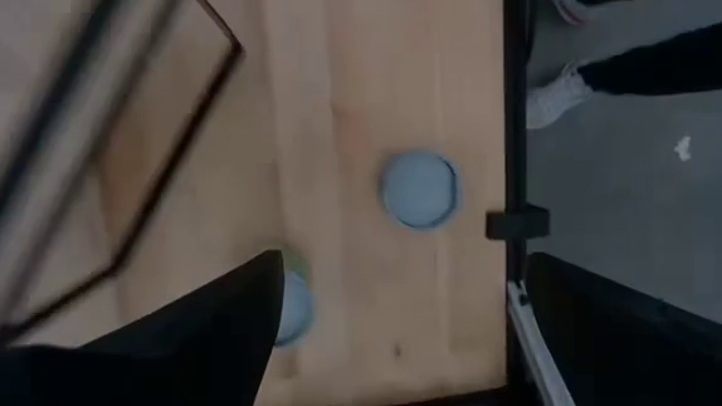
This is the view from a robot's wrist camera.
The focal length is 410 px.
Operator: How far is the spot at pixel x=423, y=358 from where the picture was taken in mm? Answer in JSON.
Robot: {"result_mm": 380}
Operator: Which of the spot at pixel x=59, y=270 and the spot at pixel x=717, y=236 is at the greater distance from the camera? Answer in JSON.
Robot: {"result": "spot at pixel x=717, y=236"}
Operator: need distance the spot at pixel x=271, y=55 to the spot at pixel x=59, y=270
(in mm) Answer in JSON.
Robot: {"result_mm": 235}
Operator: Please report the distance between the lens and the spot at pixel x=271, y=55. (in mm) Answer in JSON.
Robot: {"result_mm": 319}
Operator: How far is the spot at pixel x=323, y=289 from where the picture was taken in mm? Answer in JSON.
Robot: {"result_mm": 355}
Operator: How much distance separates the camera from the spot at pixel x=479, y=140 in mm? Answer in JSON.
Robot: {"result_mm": 355}
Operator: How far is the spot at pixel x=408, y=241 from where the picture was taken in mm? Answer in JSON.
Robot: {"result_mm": 360}
